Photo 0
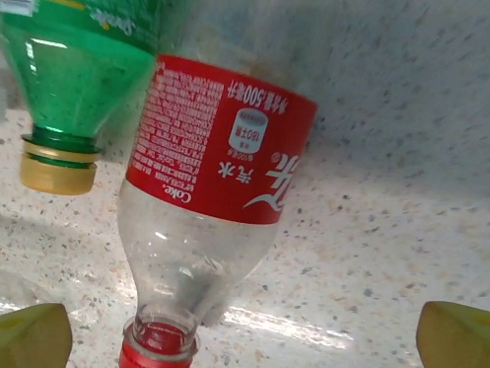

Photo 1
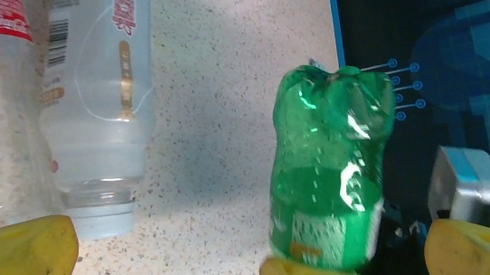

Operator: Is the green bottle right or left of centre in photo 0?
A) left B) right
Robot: A
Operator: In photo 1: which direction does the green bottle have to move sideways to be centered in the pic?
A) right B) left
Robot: B
